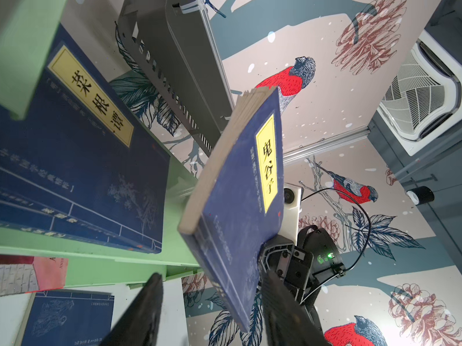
To center the angled navy book at [69, 317] on the tool axis, the gripper moves 0.273 m to the left and 0.320 m down.
Relative to the jaws and in their own frame, the yellow label at [65, 66] is 0.116 m to the left, 0.086 m up and 0.111 m forward.
For the fingertips to be even with the angled navy book at [69, 317], the arm must advance 0.150 m.
